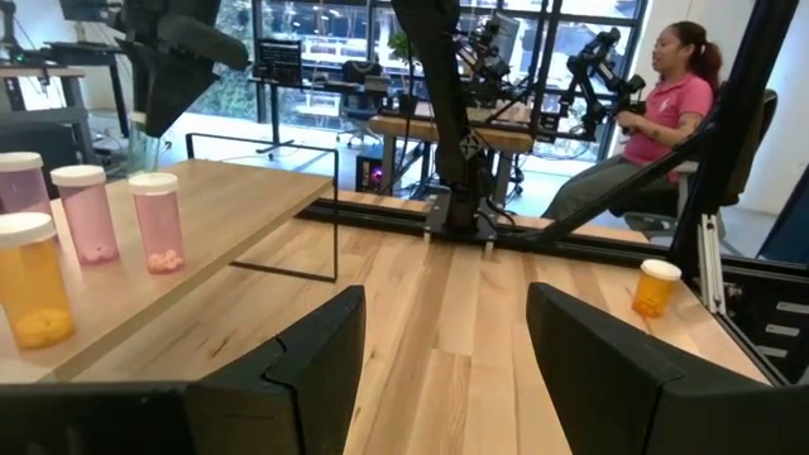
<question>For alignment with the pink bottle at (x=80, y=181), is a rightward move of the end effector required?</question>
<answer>Nope.</answer>
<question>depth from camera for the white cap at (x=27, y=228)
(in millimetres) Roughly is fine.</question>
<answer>About 182 mm.</answer>
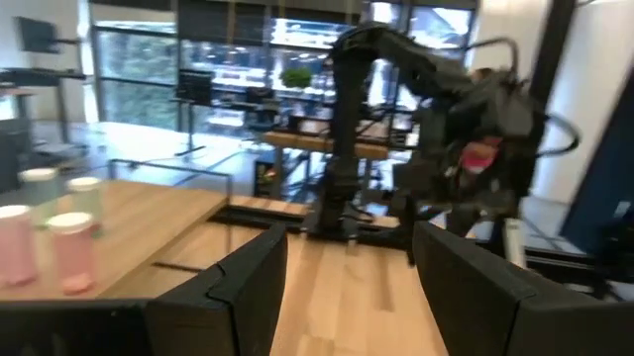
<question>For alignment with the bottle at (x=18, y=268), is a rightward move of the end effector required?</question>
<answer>Nope.</answer>
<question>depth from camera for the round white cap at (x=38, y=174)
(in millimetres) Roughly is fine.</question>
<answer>About 332 mm.</answer>
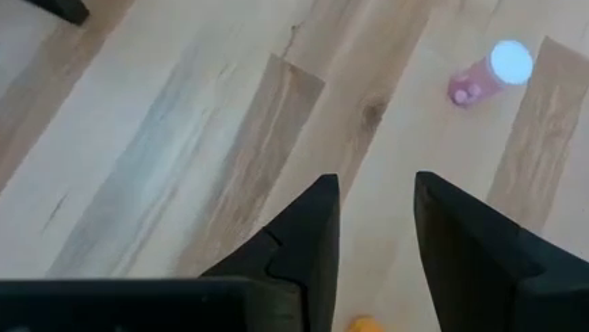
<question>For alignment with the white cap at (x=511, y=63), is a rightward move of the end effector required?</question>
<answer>Yep.</answer>
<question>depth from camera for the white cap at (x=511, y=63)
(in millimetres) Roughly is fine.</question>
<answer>About 248 mm.</answer>
